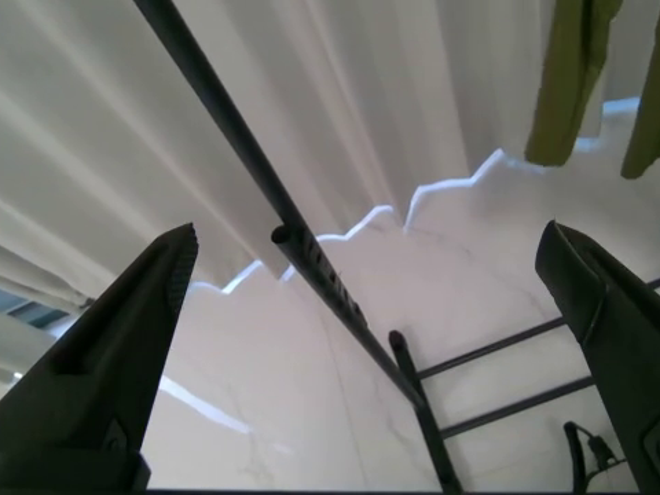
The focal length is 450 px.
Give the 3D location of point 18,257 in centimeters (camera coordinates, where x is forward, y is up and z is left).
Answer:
(127.5, -3.0, 89.5)

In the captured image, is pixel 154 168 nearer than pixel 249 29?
No

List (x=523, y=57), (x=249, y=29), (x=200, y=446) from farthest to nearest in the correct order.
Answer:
(x=200, y=446) > (x=523, y=57) > (x=249, y=29)

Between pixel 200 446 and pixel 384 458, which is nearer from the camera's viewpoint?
pixel 384 458

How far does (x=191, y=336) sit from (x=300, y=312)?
362 mm

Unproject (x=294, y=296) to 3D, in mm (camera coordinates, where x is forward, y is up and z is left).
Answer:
(1326, -145, 103)

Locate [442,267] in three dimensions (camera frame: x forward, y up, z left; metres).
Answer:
(1.214, -0.054, -0.305)

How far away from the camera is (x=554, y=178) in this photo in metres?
1.234

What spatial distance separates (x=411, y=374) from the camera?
41.85 inches

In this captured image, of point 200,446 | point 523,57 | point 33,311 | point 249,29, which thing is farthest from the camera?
point 33,311

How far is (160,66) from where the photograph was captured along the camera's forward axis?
905 millimetres

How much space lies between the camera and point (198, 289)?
4.782 feet

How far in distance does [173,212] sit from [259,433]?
2.032 ft

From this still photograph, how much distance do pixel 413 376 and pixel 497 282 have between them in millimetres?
324

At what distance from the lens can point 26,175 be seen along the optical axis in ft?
3.313

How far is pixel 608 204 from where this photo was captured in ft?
3.745

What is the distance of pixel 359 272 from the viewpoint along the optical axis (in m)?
1.298

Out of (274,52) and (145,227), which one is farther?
(145,227)

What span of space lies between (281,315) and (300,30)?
75.9cm

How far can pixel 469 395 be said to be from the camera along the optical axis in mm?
1011

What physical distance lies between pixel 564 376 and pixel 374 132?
714 mm

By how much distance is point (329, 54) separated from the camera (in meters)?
0.948

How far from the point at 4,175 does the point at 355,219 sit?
89.1 centimetres
